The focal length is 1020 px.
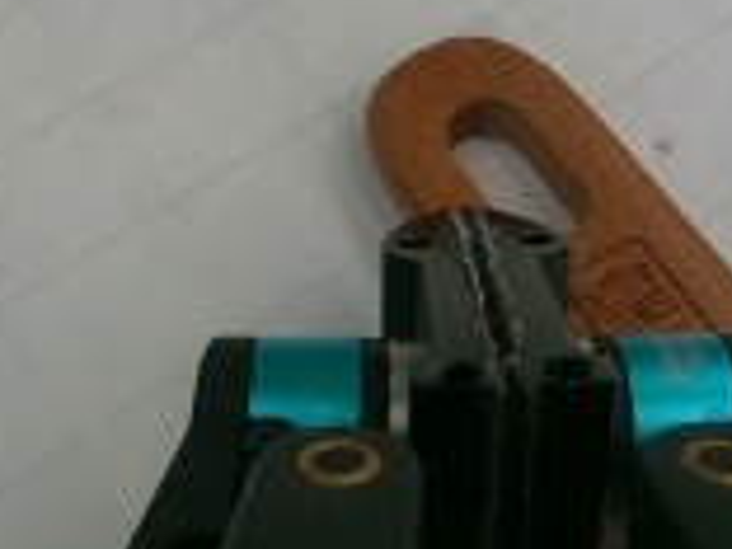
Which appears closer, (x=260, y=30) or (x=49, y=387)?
(x=49, y=387)

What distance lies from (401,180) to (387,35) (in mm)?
30

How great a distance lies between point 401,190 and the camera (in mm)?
111

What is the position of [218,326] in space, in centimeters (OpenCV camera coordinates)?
(-1.7, 0.6, 11.5)

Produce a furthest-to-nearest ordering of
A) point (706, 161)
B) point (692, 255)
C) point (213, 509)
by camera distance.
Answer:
point (706, 161) → point (692, 255) → point (213, 509)

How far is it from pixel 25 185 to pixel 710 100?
8.5cm

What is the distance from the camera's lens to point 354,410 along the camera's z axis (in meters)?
0.080

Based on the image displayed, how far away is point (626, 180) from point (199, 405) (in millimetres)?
50

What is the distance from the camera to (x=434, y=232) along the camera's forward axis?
0.315 feet

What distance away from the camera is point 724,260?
116 millimetres

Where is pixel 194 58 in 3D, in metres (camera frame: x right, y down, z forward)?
(-0.022, -0.028, 0.132)

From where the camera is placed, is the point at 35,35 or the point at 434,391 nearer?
the point at 434,391

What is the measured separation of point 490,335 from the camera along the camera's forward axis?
0.080 meters

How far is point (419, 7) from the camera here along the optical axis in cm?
13.5

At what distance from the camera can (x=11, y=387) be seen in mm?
112

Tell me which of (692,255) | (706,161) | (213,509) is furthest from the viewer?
(706,161)

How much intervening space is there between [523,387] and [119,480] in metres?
0.051

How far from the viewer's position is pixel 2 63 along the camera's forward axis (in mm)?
133

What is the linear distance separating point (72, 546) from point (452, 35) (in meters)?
0.077

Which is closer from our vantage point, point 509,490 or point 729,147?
point 509,490

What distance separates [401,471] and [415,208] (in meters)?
0.048

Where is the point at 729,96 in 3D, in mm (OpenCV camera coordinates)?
(45, -22, 127)

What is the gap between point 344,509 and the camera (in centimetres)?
6.3
